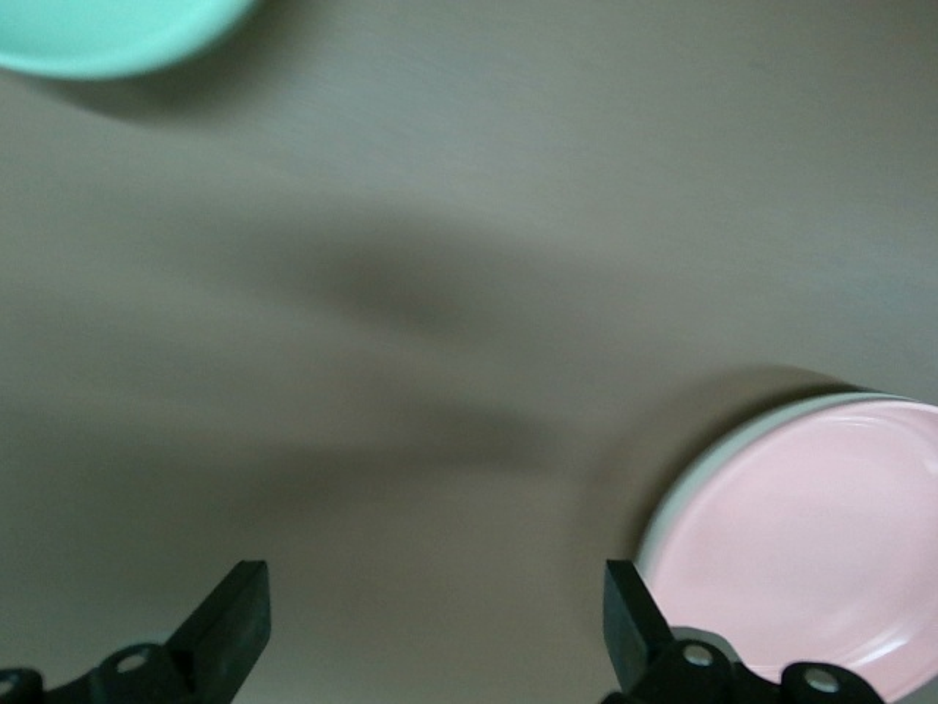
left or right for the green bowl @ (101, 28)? left
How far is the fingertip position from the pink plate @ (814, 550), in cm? 26.3
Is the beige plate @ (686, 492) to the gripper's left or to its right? right
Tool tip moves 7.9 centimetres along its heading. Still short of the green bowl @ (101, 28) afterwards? no
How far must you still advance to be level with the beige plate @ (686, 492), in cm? 12.1
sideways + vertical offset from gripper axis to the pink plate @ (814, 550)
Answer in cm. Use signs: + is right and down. [20.5, 6.1]
